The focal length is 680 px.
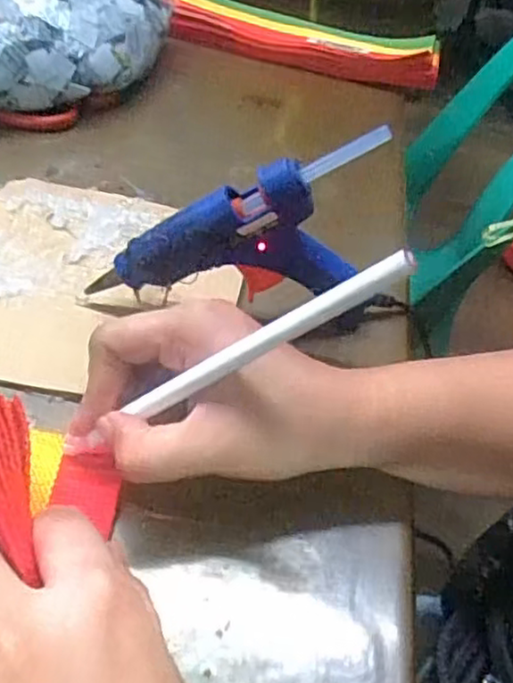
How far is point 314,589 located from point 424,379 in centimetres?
9.5

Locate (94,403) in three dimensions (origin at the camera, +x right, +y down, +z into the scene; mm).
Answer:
(-64, 24, 277)

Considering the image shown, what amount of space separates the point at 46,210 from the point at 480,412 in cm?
27.3

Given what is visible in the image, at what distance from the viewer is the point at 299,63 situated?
2.018 feet

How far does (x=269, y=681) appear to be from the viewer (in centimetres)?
24.9

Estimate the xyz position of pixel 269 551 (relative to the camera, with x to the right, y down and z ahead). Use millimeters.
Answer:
(6, 83, 284)

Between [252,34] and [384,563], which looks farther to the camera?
[252,34]

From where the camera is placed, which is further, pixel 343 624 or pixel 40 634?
pixel 343 624

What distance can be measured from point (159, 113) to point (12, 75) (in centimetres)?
16.2

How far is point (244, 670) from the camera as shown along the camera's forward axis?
0.823 feet

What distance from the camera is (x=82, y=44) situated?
0.481 meters

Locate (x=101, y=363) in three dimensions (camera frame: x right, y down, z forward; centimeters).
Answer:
(-6.0, 0.8, 27.2)

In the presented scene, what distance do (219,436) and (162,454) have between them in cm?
2.2

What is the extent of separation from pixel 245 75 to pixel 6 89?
0.804 ft

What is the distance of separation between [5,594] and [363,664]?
0.131m

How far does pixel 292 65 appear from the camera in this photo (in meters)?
0.617

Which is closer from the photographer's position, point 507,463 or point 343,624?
point 343,624

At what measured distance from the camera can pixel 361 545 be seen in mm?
289

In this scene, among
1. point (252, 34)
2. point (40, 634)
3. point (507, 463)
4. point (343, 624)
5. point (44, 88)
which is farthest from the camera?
point (252, 34)

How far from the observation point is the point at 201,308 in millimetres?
270

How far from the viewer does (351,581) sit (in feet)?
0.908

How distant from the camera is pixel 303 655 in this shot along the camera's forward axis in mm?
256

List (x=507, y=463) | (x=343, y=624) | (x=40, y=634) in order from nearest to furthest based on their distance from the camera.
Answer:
(x=40, y=634) < (x=343, y=624) < (x=507, y=463)
